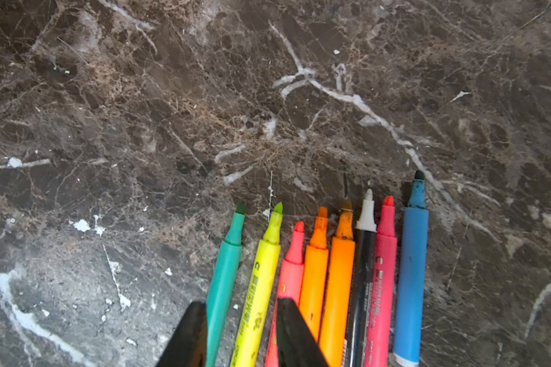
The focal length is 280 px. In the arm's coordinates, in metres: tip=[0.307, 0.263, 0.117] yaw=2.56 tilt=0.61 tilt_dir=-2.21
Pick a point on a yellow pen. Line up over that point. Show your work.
Yellow pen: pixel (262, 276)
Where the gripper would land: (236, 259)
Error right in the picture ≈ 0.017 m
Error up in the picture ≈ -0.010 m
Picture right, in the arm's axes = (cos(yaw), sin(yaw)) = (cos(2.56), sin(2.56)) = (-0.836, 0.549)
Picture up, in the arm's axes = (-sin(yaw), cos(yaw)) = (-0.549, -0.836)
Move = error right × picture right + error up × picture up = 0.017 × (-0.836, 0.549) + (-0.010) × (-0.549, -0.836) = (-0.009, 0.018) m
New position = tip + move = (0.307, 0.263) + (-0.009, 0.018) = (0.298, 0.281) m
Distance to move = √((-0.009)² + 0.018²) = 0.02012 m
Lined up before the move (within 0.02 m)? 0.02012 ≥ 0.02, so no
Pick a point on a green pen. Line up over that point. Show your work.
Green pen: pixel (221, 288)
Where the gripper would land: (236, 259)
Error right in the picture ≈ -0.009 m
Error up in the picture ≈ -0.017 m
Picture right, in the arm's axes = (cos(yaw), sin(yaw)) = (cos(2.56), sin(2.56)) = (-0.836, 0.549)
Picture up, in the arm's axes = (-sin(yaw), cos(yaw)) = (-0.549, -0.836)
Move = error right × picture right + error up × picture up = -0.009 × (-0.836, 0.549) + (-0.017) × (-0.549, -0.836) = (0.017, 0.009) m
New position = tip + move = (0.307, 0.263) + (0.017, 0.009) = (0.324, 0.272) m
Distance to move = √(0.017² + 0.009²) = 0.019 m
Lined up before the move (within 0.02 m)? 0.019 < 0.02, so yes
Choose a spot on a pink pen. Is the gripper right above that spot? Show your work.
Pink pen: pixel (291, 276)
Where the gripper would land: (236, 259)
Error right in the picture ≈ 0.036 m
Error up in the picture ≈ -0.010 m
Picture right, in the arm's axes = (cos(yaw), sin(yaw)) = (cos(2.56), sin(2.56)) = (-0.836, 0.549)
Picture up, in the arm's axes = (-sin(yaw), cos(yaw)) = (-0.549, -0.836)
Move = error right × picture right + error up × picture up = 0.036 × (-0.836, 0.549) + (-0.010) × (-0.549, -0.836) = (-0.025, 0.028) m
New position = tip + move = (0.307, 0.263) + (-0.025, 0.028) = (0.282, 0.291) m
Distance to move = √((-0.025)² + 0.028²) = 0.038 m
Lined up (within 0.02 m)? 0.038 ≥ 0.02, so no
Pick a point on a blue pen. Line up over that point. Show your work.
Blue pen: pixel (416, 215)
Where the gripper would land: (236, 259)
Error right in the picture ≈ 0.125 m
Error up in the picture ≈ 0.028 m
Picture right, in the arm's axes = (cos(yaw), sin(yaw)) = (cos(2.56), sin(2.56)) = (-0.836, 0.549)
Picture up, in the arm's axes = (-sin(yaw), cos(yaw)) = (-0.549, -0.836)
Move = error right × picture right + error up × picture up = 0.125 × (-0.836, 0.549) + 0.028 × (-0.549, -0.836) = (-0.120, 0.045) m
New position = tip + move = (0.307, 0.263) + (-0.120, 0.045) = (0.187, 0.308) m
Distance to move = √((-0.120)² + 0.045²) = 0.128 m
Lined up before the move (within 0.02 m)? 0.128 ≥ 0.02, so no
